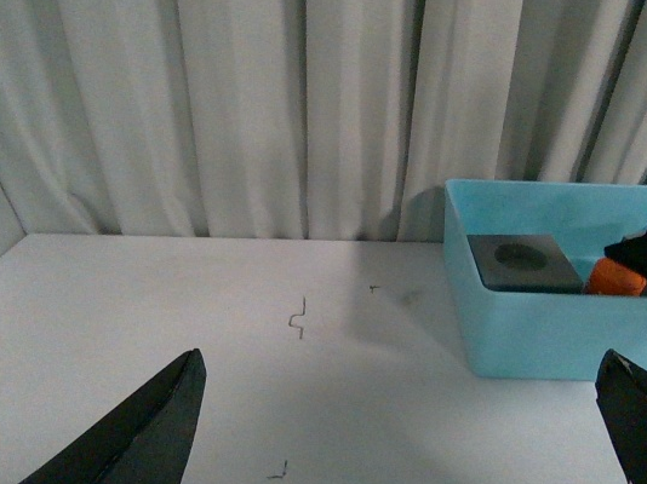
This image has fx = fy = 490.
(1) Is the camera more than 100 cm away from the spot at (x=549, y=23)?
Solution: No
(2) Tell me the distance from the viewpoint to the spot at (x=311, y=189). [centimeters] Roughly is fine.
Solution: Around 61 cm.
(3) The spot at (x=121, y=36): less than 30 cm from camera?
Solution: No
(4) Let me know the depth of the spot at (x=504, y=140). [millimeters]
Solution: It's roughly 573 mm from the lens.
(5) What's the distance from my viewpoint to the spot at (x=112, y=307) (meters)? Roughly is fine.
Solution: The camera is 0.54 m from the spot at (x=112, y=307).
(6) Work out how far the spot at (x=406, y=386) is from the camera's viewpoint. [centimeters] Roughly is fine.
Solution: The depth is 43 cm.
